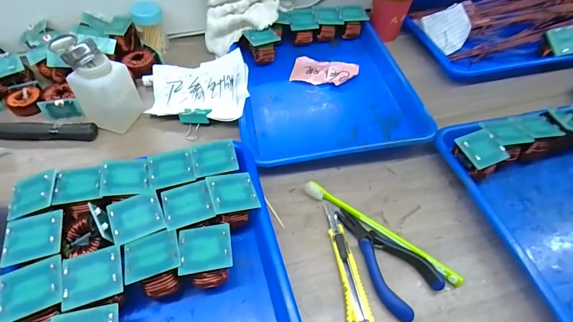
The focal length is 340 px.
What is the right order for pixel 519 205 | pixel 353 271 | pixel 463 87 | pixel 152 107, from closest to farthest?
pixel 353 271 → pixel 519 205 → pixel 152 107 → pixel 463 87

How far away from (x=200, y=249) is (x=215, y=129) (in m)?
0.206

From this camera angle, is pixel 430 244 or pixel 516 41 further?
pixel 516 41

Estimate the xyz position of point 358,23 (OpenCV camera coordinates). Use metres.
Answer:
(0.127, -0.243, 0.596)

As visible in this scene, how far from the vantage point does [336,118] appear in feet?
1.593

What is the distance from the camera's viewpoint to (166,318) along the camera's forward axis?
0.312m

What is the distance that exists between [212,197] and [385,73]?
357mm

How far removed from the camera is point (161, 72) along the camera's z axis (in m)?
0.493

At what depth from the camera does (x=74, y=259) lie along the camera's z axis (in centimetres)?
29.9

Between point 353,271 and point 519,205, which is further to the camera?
point 519,205

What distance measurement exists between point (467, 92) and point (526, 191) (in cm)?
20.0

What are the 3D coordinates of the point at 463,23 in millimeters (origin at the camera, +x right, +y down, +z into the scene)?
(296, -231, 563)

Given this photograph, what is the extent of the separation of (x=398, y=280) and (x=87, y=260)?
29.6cm

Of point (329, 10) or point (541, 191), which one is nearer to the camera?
point (541, 191)

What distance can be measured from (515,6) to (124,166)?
0.749 meters

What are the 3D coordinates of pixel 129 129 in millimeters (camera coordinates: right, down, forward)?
(-219, -45, 469)

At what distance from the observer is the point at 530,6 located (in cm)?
64.1

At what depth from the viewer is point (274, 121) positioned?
47.5cm

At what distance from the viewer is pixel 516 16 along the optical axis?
637mm

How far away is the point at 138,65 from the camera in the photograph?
517mm

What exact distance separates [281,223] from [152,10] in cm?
40.1

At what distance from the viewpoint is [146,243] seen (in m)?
0.312

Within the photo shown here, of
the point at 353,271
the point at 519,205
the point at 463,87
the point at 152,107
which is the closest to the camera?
the point at 353,271
